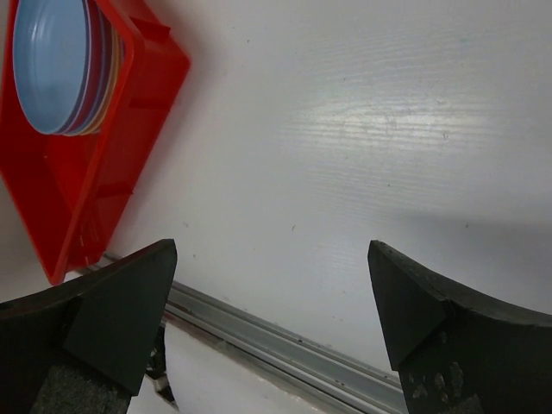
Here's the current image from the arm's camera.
Where along the depth axis is point (40, 17), counting from the camera?
Options: 0.297 meters | 0.442 meters | 0.659 meters | 0.983 meters
=> 0.442 meters
does point (463, 347) sit further than 0.2 meters away from the lens
Options: No | Yes
=> No
Point (402, 192) from point (463, 347), distance?
Options: 0.092 meters | 0.189 meters
=> 0.189 meters
Please determine how far apart point (40, 17) and point (101, 203) are.
Options: 0.445 meters | 0.258 meters
=> 0.258 meters
Which sits further from the lens, point (90, 261) or point (91, 224)?
Options: point (91, 224) | point (90, 261)
=> point (90, 261)
